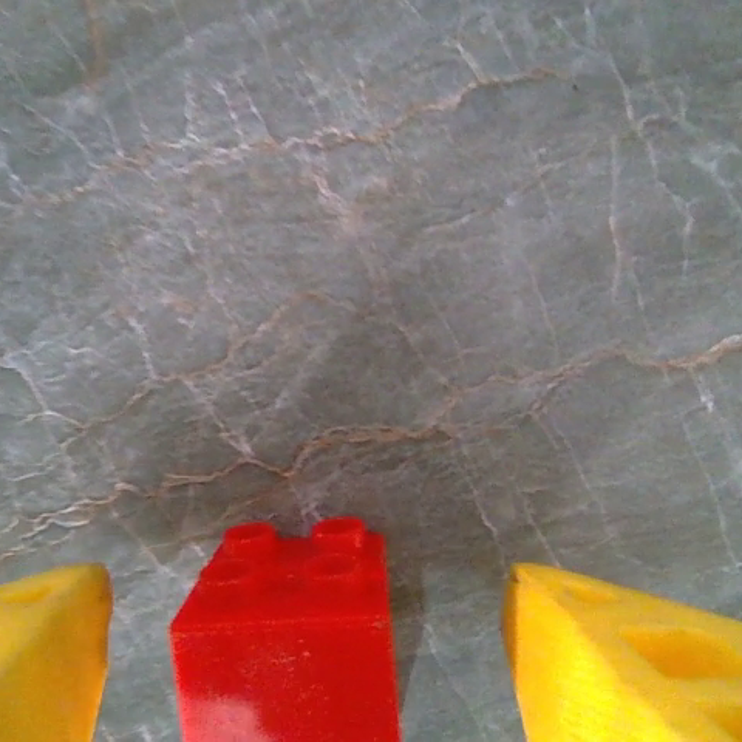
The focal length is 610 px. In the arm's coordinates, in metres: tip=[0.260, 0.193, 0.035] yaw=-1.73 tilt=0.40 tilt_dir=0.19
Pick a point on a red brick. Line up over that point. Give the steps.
Red brick: at (288, 640)
Going straight down, the gripper lands at: (308, 593)
Error right in the image ≈ -0.002 m
Error up in the image ≈ -0.002 m
Image right, in the arm's axes = (cos(yaw), sin(yaw)) = (cos(-1.73), sin(-1.73)) = (-0.159, -0.987)
Image up, in the arm's axes = (-sin(yaw), cos(yaw)) = (0.987, -0.159)
Move = error right × image right + error up × image up = -0.002 × (-0.159, -0.987) + (-0.002) × (0.987, -0.159) = (-0.002, 0.002) m
Target = tip + move = (0.260, 0.193) + (-0.002, 0.002) = (0.258, 0.195) m
Length of the move = √((-0.002)² + 0.002²) = 0.003 m
Lined up before the move (within 0.02 m)? 0.003 < 0.02, so yes
